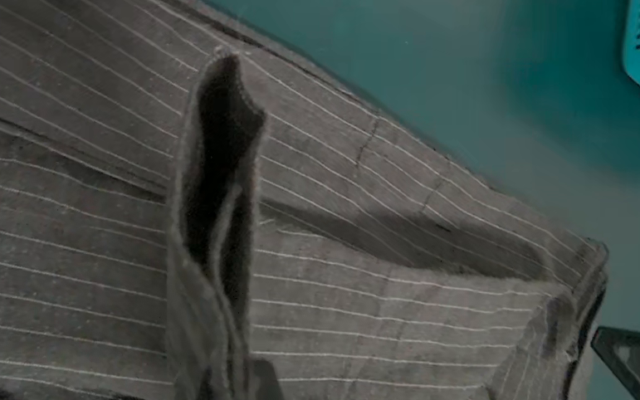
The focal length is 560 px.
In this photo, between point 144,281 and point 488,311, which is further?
point 488,311

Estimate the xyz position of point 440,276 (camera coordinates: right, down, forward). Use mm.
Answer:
(68, 39, 362)

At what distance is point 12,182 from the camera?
22.9cm

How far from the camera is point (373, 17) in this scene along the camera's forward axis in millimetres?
360

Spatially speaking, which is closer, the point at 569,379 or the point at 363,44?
the point at 363,44

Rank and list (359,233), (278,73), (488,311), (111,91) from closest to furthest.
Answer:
(111,91), (278,73), (359,233), (488,311)

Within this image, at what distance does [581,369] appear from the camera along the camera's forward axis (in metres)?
0.517

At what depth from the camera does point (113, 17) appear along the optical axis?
0.795 ft

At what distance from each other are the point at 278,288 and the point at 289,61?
118mm

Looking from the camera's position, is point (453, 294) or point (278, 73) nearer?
point (278, 73)

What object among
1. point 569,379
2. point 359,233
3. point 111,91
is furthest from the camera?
point 569,379

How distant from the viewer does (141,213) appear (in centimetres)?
26.6

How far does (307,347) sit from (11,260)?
15.4cm

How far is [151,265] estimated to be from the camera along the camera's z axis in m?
0.270

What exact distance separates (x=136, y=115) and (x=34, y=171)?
5.3 centimetres

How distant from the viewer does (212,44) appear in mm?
277

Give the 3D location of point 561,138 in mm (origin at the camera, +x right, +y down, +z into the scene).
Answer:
(199, -54, 508)

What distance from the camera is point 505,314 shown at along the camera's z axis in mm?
404

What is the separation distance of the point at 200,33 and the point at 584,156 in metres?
0.392

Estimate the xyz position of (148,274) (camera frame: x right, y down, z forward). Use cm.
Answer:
(-8.4, 3.2, 26.9)

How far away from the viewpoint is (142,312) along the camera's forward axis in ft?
0.883

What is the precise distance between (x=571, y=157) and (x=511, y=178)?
0.286 ft

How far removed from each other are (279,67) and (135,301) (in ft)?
0.450
